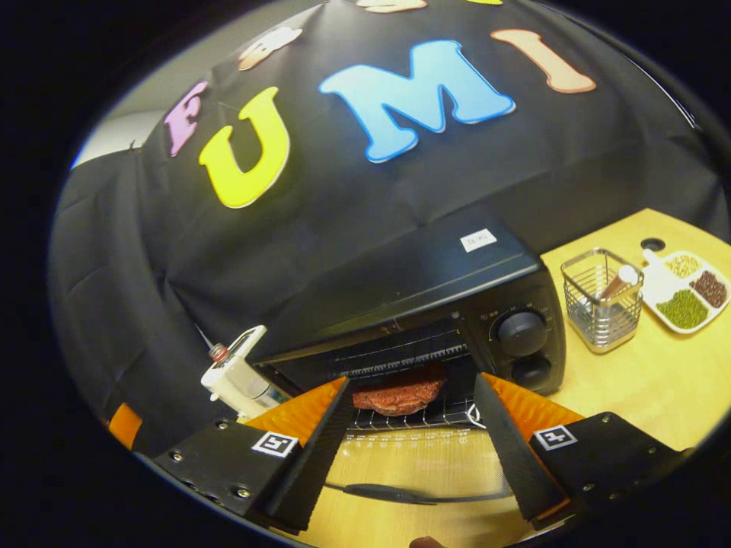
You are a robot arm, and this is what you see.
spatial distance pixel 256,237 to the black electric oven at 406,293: 56cm
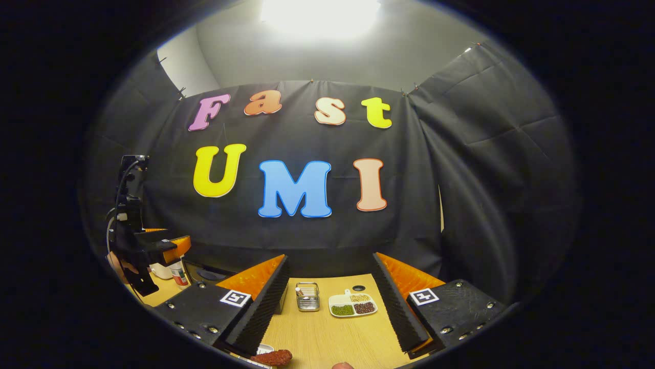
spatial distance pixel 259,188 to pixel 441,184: 93cm
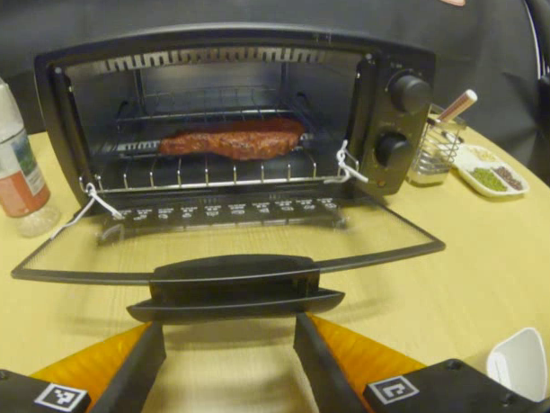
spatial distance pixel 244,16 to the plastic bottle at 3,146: 49cm
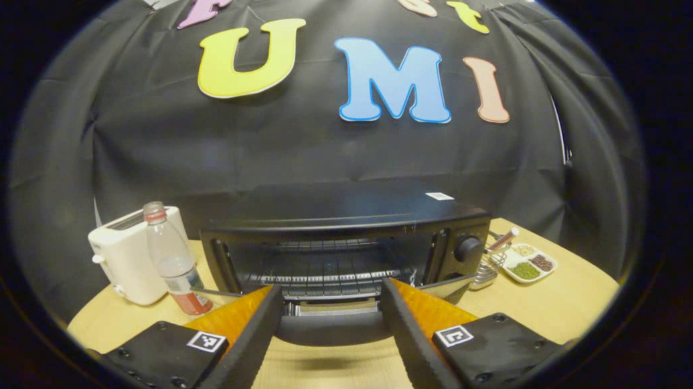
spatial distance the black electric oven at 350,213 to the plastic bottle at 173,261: 24cm
